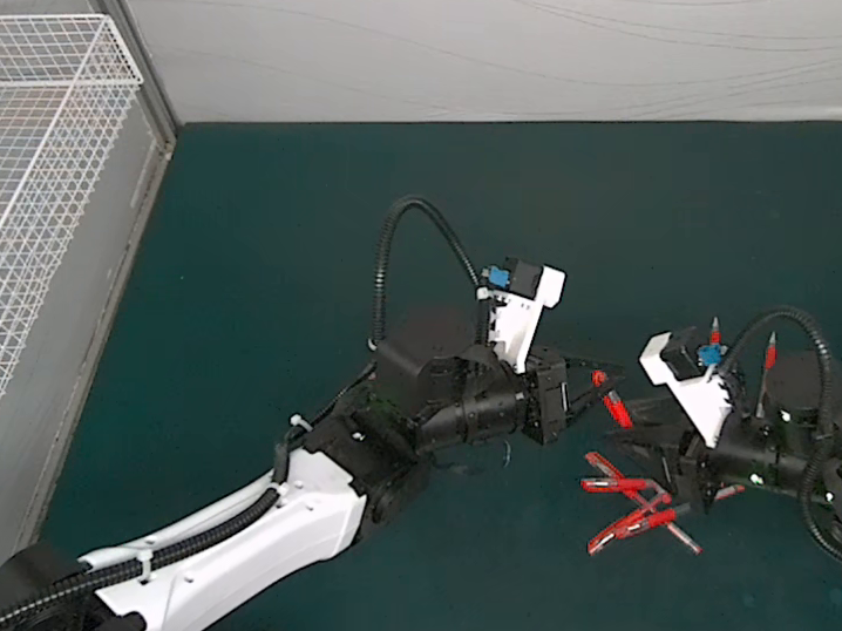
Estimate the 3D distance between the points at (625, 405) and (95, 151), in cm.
51.7
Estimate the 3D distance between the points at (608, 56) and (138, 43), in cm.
62.6
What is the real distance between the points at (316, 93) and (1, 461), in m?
0.59
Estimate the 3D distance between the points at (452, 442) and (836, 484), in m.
0.29
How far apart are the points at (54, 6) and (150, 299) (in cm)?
36.9
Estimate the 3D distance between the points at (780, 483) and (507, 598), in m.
0.34
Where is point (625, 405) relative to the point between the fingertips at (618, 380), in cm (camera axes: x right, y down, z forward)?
0.6, 2.2, 0.1
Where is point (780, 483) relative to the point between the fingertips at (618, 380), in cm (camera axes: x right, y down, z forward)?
11.7, 6.0, -9.8
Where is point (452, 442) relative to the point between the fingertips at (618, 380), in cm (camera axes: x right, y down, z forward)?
-13.9, 3.2, -8.4
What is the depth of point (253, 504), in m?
0.54
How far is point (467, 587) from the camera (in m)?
0.84
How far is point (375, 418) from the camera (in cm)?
65.2
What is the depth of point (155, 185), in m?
1.21
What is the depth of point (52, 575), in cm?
43.9
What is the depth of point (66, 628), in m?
0.46
